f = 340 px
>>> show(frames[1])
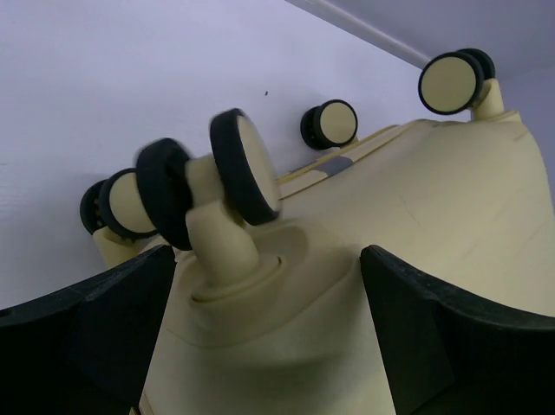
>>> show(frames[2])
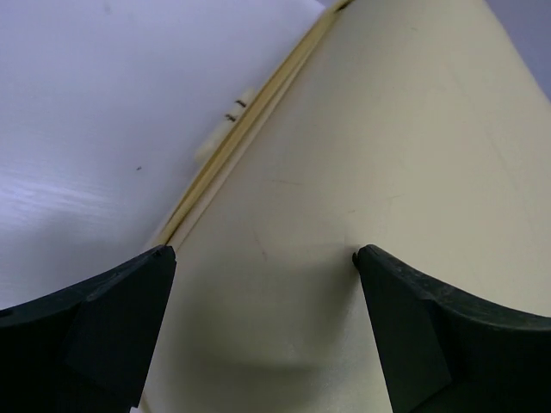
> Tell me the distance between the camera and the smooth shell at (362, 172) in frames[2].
17.1 centimeters.
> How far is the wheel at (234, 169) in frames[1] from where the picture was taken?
12.5 centimeters.
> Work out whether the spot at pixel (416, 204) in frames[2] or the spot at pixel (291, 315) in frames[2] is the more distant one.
The spot at pixel (416, 204) in frames[2].
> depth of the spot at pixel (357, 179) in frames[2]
17.0 centimeters.
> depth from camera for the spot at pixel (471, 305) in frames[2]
7.7 centimeters.
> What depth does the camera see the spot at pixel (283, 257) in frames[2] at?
15.1 centimeters.
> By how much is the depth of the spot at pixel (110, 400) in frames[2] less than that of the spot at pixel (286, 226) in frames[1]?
6.3 centimeters.
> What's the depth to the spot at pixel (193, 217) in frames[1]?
12.5 centimeters.
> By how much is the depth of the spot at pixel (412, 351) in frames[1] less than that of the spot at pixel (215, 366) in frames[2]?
4.6 centimeters.
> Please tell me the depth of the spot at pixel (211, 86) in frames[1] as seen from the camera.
35.4 centimeters.
